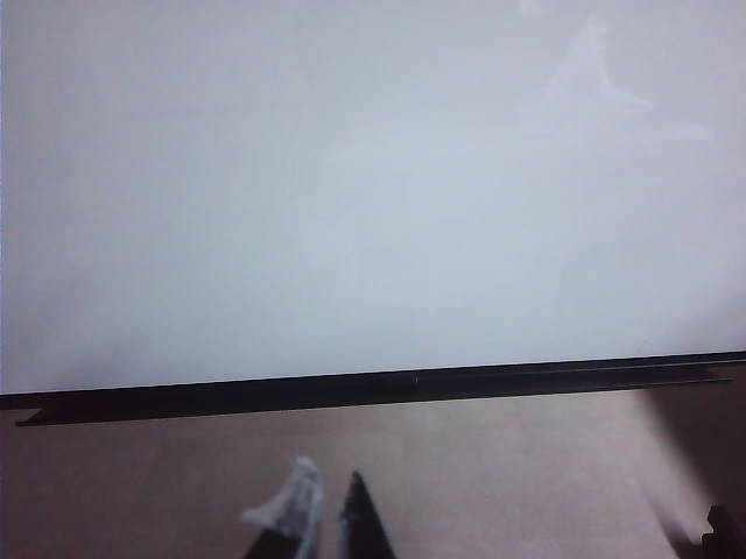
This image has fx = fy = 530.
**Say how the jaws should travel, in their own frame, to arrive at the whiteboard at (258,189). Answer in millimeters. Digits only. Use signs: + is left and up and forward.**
+88, -53, +316

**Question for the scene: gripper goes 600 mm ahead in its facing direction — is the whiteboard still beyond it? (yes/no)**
no

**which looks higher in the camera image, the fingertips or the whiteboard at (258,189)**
the whiteboard at (258,189)

